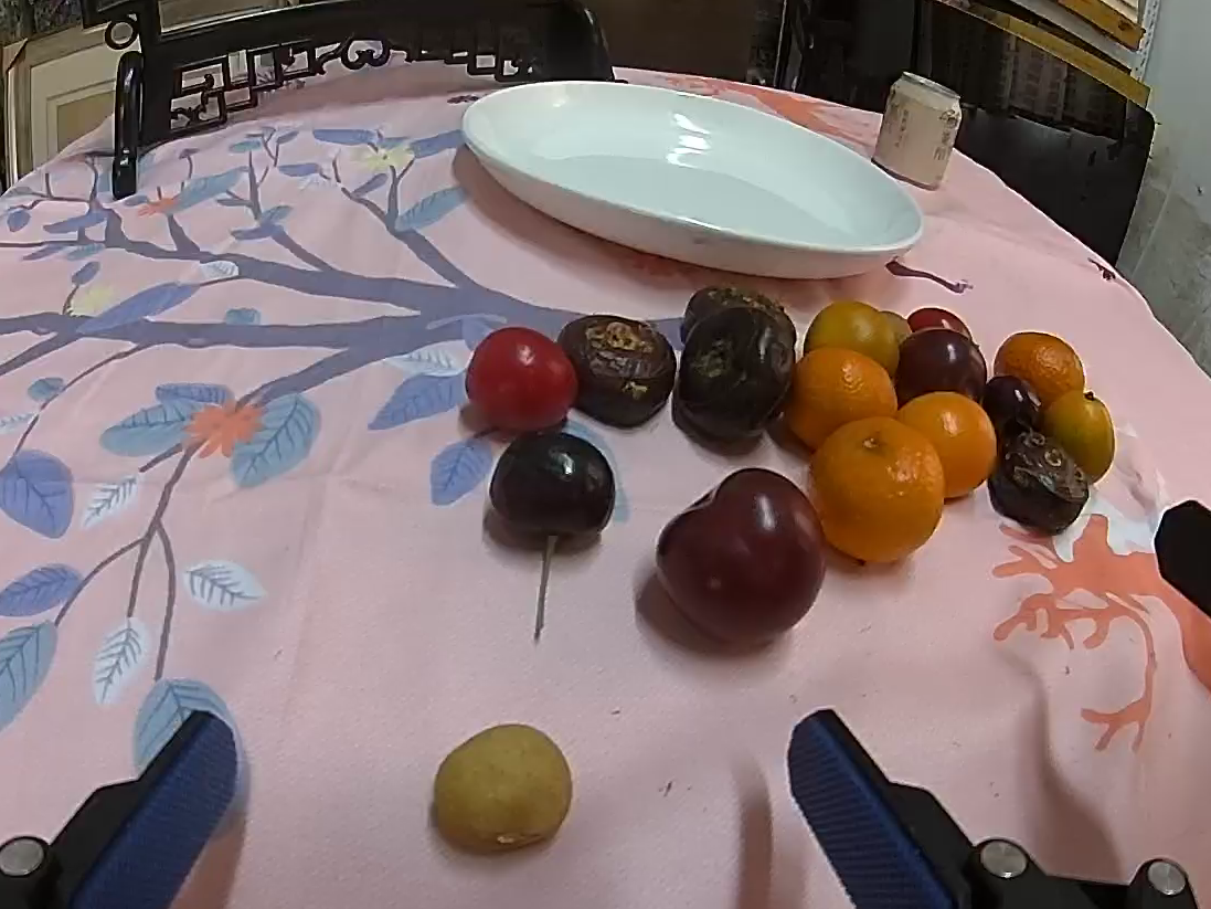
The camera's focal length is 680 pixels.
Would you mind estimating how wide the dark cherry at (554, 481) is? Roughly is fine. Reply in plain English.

3 cm

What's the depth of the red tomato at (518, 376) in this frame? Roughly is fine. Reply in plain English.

Somewhere near 19 cm.

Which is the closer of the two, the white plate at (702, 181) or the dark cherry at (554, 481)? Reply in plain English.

The closer one is the dark cherry.

